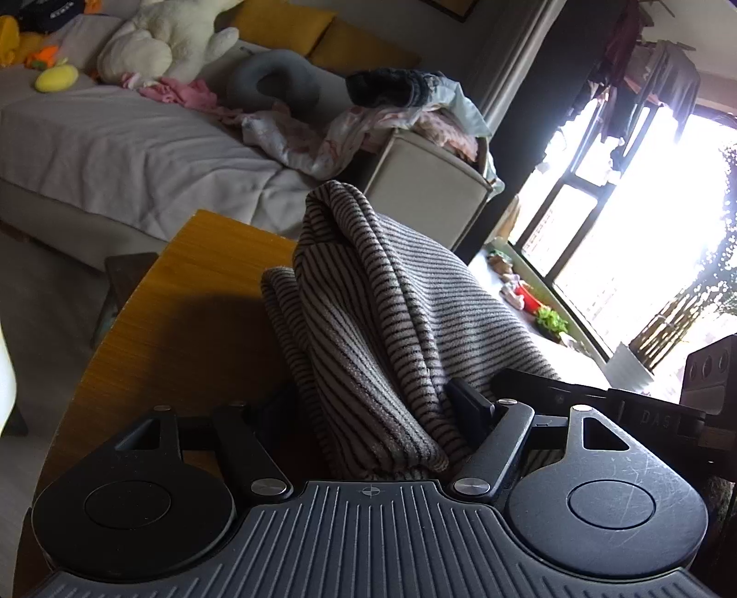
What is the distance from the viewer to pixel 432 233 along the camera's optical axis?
718 millimetres

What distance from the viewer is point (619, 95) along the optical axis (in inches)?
67.07

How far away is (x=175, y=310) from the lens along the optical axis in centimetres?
17.2

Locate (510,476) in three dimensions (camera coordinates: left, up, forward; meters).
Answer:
(-0.032, -0.039, 0.066)

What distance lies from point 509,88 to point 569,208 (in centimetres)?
244.4

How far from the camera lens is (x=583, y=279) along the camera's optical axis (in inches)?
98.27

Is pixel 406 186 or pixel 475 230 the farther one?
pixel 475 230

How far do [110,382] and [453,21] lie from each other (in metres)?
1.64

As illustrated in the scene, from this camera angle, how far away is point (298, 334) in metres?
0.14

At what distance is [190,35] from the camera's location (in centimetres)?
76.4

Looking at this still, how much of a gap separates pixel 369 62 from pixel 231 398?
1.39 meters

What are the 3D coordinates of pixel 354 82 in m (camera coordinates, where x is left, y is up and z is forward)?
(0.031, 0.492, 0.653)

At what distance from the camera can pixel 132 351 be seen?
5.37 inches

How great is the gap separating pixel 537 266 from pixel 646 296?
1.30 m

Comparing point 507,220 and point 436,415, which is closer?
point 436,415

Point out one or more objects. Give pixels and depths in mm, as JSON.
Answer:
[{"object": "striped garment", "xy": [383, 322], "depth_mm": 133}, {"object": "wooden table", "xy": [198, 313], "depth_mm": 179}]

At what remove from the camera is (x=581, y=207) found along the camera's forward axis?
104.68 inches

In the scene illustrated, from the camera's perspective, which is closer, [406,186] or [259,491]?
[259,491]
